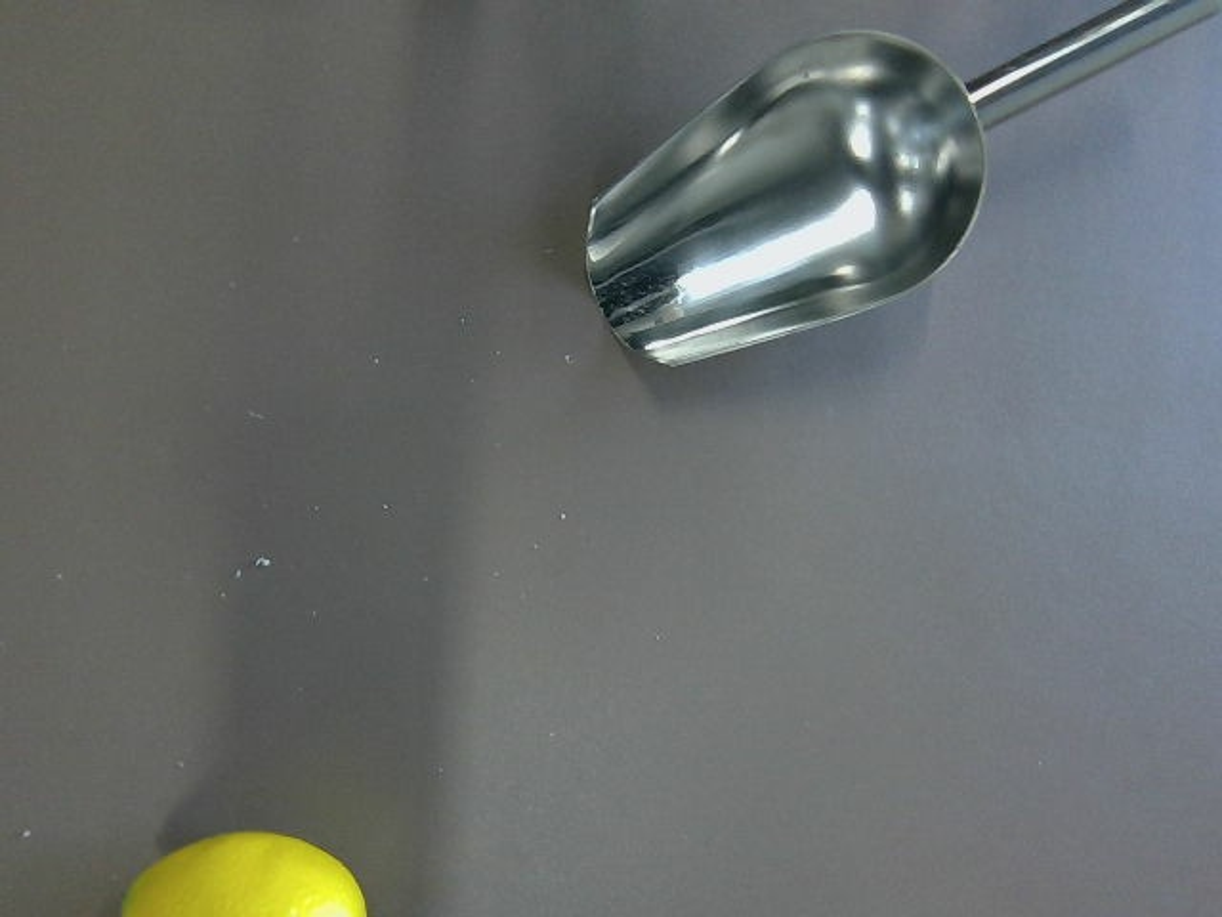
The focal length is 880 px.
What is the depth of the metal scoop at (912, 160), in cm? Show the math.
True size ≈ 8.6 cm
Edges: (822, 39), (966, 231)
Apparent size = sqrt((966 - 822)^2 + (231 - 39)^2) = 240 px
Distance = focal length * true size / apparent size = 880 * 8.6 / 240 = 31.5 cm
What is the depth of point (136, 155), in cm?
34.3
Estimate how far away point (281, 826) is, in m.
0.348
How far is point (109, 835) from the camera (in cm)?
34.6
